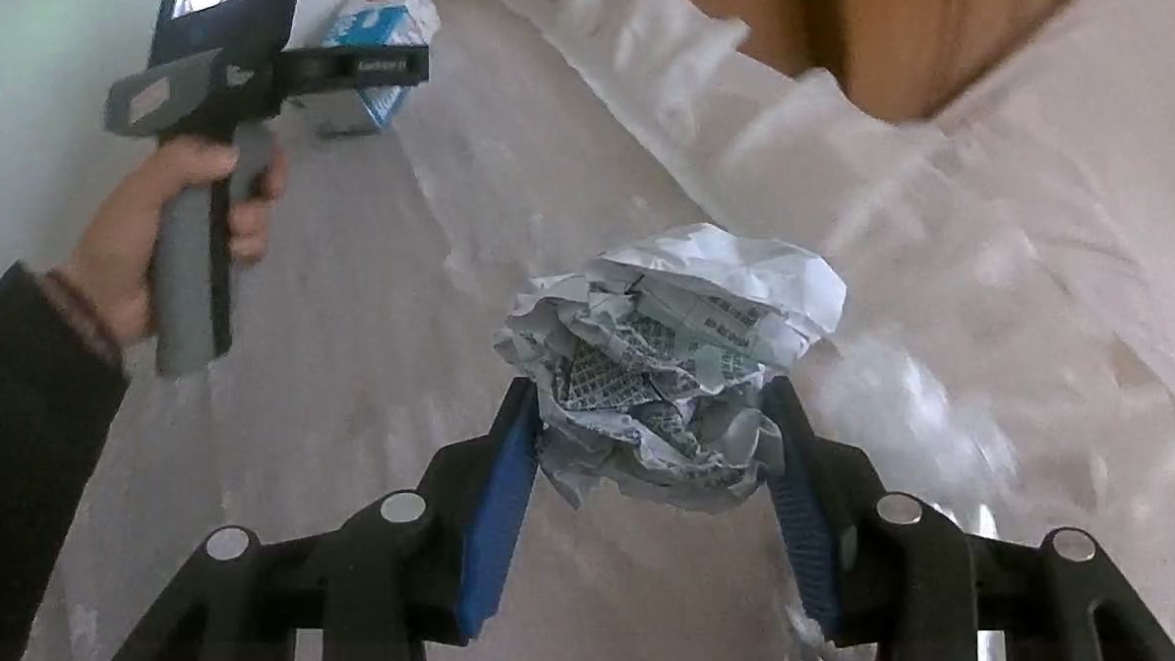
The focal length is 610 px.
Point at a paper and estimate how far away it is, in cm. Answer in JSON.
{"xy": [651, 352], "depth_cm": 10.9}
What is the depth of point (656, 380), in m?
0.11
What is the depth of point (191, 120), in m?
0.18
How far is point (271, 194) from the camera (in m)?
0.24
